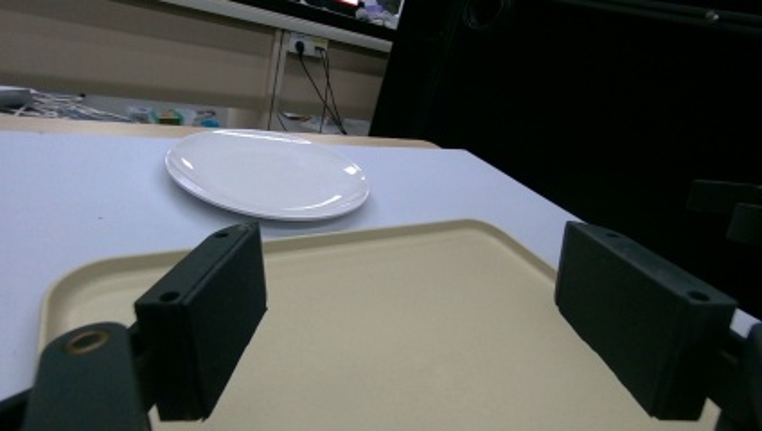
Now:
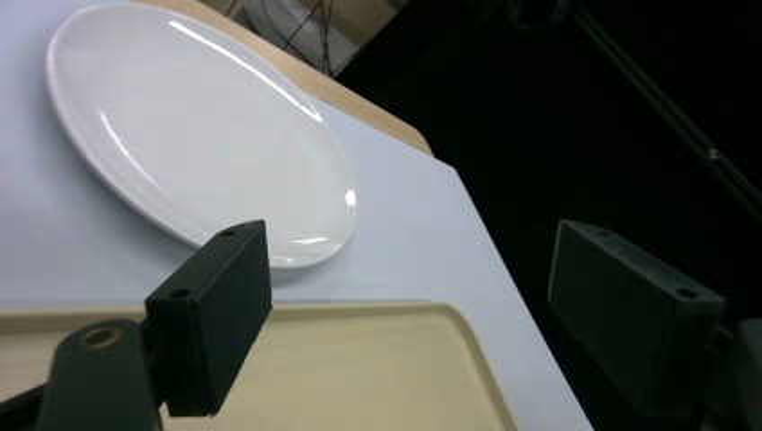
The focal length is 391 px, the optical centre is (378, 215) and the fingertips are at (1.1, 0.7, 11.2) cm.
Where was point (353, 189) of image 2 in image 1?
[363, 173]
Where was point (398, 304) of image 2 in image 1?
[420, 222]
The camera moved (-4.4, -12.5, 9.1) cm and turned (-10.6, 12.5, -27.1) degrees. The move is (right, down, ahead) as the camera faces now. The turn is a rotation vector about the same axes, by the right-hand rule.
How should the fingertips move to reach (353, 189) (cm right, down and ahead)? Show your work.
In image 1: (363, 173)
Lens distortion: small
Corrected for the turn = (363, 173) rotated by (10.6, -12.5, 27.1) degrees = (316, 75)
Shift in y = 75 - 189 = -114 px
Pixels from centre = 75 - 215 = -140 px
Depth = (focal length × move down - pixels from centre × move ahead) / shift = (391 × (-12.5) - (-140) × 9.1) / (-114) = (-4887.5 - (-1274)) / (-114) = -3613.5 / (-114) = 31.7 cm
Right of the camera = (x - centre x) × depth / focal length = (353 - 378) × 31.7 / 391 = -2.0 cm
Down from the camera = (y - centre y) × depth / focal length = (189 - 215) × 31.7 / 391 = -2.1 cm
Offset = (right, down, depth) - fingertips = (-2.0, -2.1, 31.7) - (1.1, 0.7, 11.2) = (-3.1, -2.8, 20.5) cm
Between the fingers? no
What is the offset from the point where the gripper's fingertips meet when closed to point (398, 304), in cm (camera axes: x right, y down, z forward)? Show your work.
In image 1: (420, 222)
Lens distortion: small
Corrected for the turn = (420, 222) rotated by (10.6, -12.5, 27.1) degrees = (346, 150)
Shift in y = 150 - 304 = -154 px
Pixels from centre = 150 - 215 = -65 px
Depth = (focal length × move down - pixels from centre × move ahead) / shift = (391 × (-12.5) - (-65) × 9.1) / (-154) = (-4887.5 - (-591.5)) / (-154) = -4296 / (-154) = 27.9 cm
Right of the camera = (x - centre x) × depth / focal length = (398 - 378) × 27.9 / 391 = 1.4 cm
Down from the camera = (y - centre y) × depth / focal length = (304 - 215) × 27.9 / 391 = 6.4 cm
Offset = (right, down, depth) - fingertips = (1.4, 6.4, 27.9) - (1.1, 0.7, 11.2) = (0.3, 5.7, 16.7) cm
Between the fingers? no
